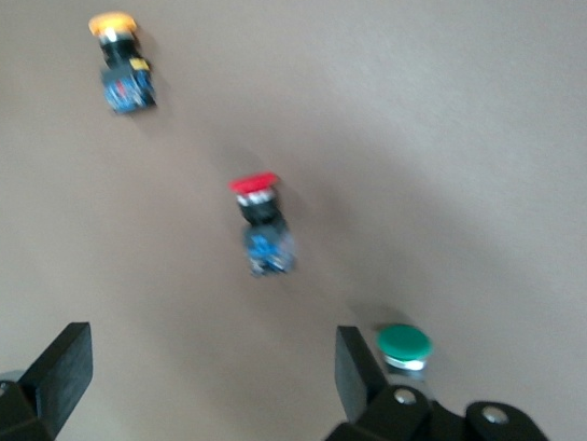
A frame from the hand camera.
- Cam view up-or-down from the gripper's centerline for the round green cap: down
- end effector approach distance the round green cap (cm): 14.2
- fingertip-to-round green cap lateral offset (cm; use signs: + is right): 13.4
